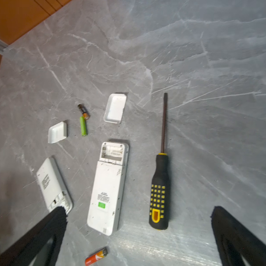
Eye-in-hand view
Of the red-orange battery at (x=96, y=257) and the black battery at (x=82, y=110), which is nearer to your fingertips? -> The red-orange battery.
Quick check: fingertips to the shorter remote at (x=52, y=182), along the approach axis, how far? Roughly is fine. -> 177 mm.
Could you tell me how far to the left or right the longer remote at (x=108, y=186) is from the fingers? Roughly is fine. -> Left 47 mm.
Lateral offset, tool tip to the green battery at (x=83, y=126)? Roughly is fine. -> Left 115 mm.
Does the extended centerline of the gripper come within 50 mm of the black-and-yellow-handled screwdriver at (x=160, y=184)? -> No.
